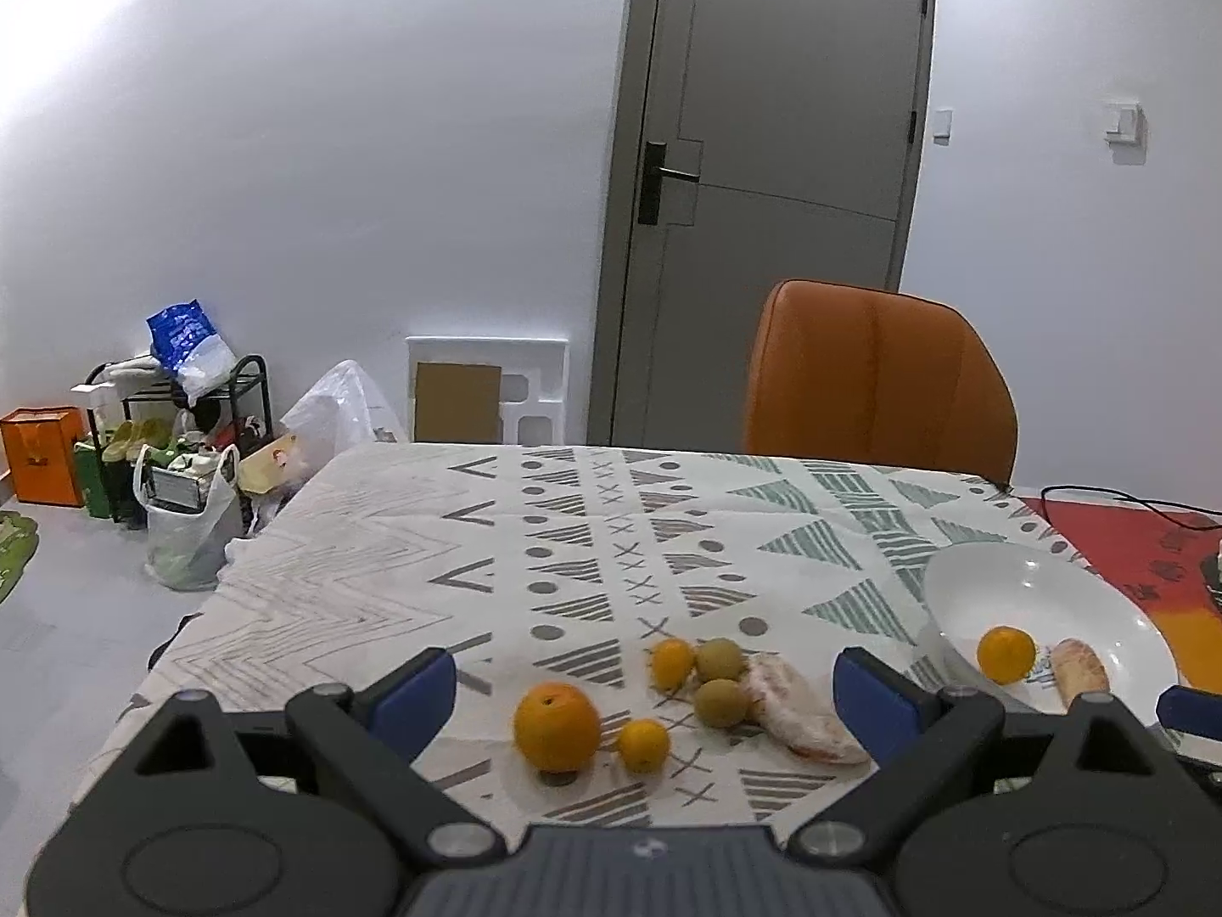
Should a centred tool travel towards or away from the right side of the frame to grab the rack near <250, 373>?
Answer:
away from
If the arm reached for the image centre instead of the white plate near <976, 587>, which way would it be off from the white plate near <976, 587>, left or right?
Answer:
left
